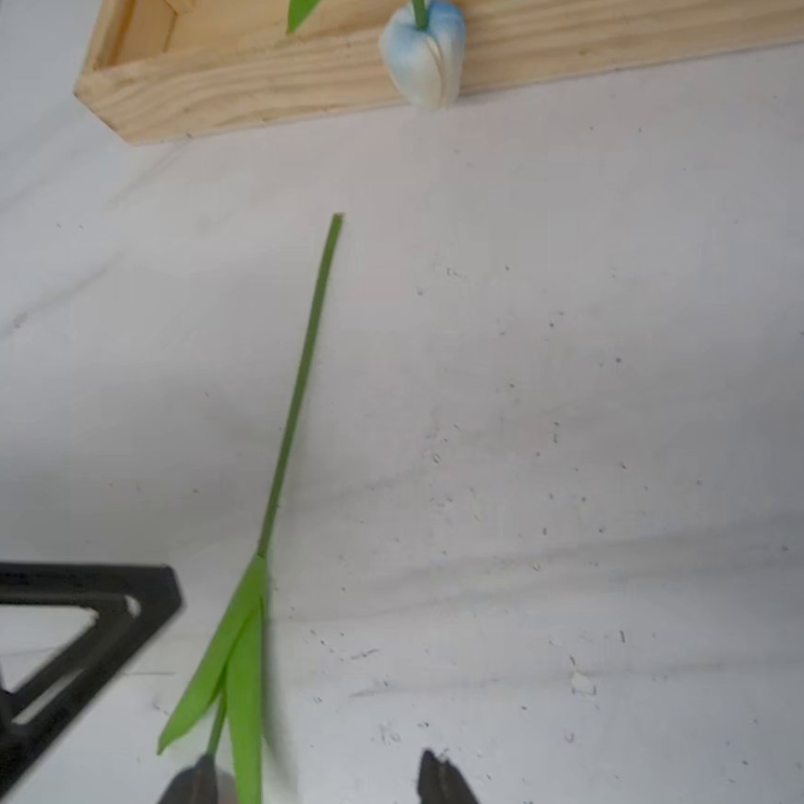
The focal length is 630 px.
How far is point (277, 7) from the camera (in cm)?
40.4
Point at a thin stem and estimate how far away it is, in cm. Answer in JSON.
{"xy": [286, 444], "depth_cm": 32.7}
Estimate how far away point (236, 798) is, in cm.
29.2
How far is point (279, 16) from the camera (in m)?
0.401
